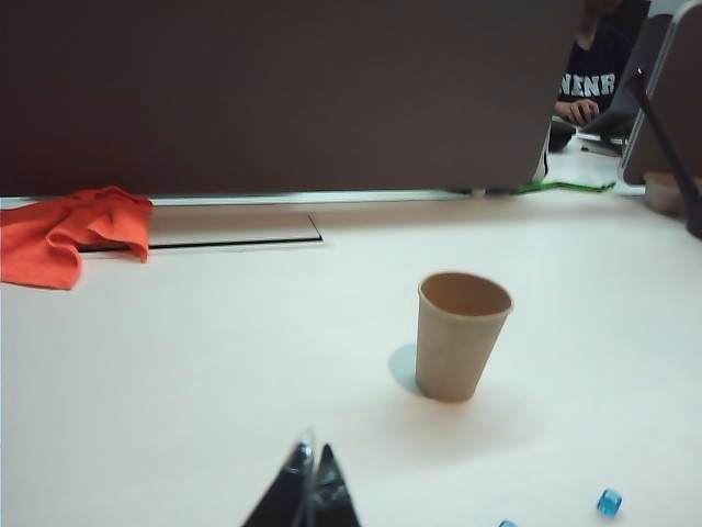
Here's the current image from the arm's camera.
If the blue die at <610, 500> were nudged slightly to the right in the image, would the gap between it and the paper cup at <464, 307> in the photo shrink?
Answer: no
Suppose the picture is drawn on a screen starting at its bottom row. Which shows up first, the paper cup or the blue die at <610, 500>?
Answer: the blue die
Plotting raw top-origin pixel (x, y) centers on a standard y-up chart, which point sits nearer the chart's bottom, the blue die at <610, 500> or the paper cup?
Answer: the paper cup
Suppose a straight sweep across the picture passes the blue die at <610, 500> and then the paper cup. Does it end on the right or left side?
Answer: left
